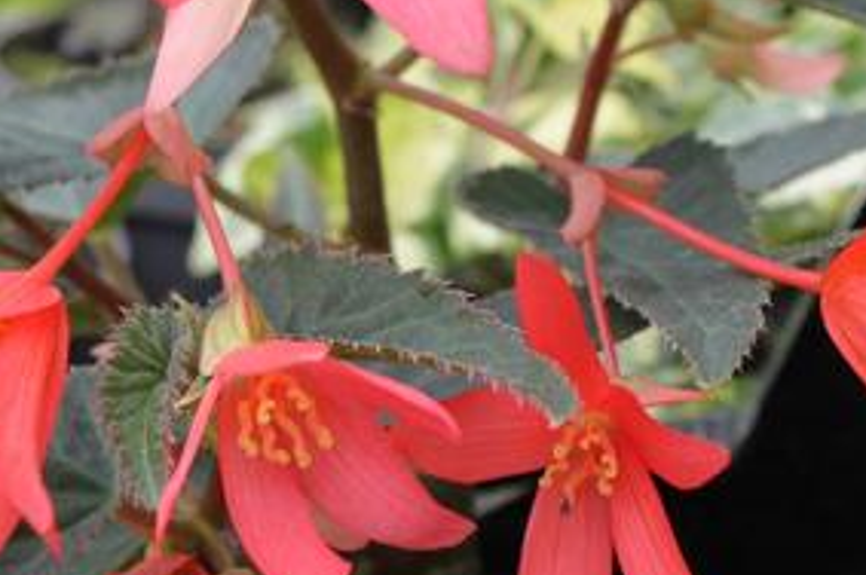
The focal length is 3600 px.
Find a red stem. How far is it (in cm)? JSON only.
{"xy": [93, 212], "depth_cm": 42.6}
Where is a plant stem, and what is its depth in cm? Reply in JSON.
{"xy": [610, 188], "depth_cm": 45.6}
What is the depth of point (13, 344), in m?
0.41
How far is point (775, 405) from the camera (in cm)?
66.0
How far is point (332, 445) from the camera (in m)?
0.42
